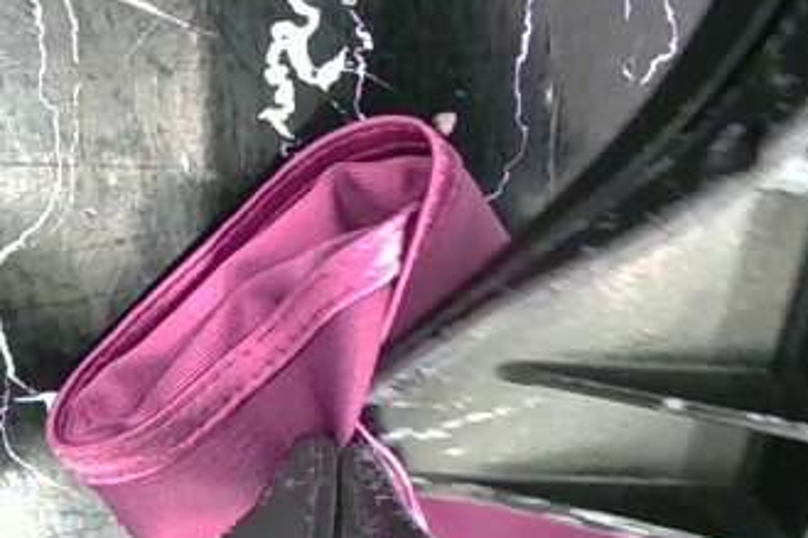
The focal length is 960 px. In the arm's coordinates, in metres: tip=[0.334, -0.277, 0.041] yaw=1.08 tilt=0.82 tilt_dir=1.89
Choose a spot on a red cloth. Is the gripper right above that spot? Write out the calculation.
Red cloth: at (246, 354)
Where the gripper would land: (247, 404)
Offset right in the image ~ -0.014 m
Offset up in the image ~ 0.018 m
Image right, in the arm's axes = (cos(yaw), sin(yaw)) = (cos(1.08), sin(1.08)) = (0.471, 0.882)
Image up, in the arm's axes = (-sin(yaw), cos(yaw)) = (-0.882, 0.471)
Move = offset right * image right + offset up * image up = -0.014 * (0.471, 0.882) + 0.018 * (-0.882, 0.471) = (-0.022, -0.004) m
Target = tip + move = (0.334, -0.277) + (-0.022, -0.004) = (0.312, -0.281) m
Distance to move = sqrt((-0.022)**2 + (-0.004)**2) = 0.022 m
Lined up (within 0.02 m)? 0.022 >= 0.02, so no
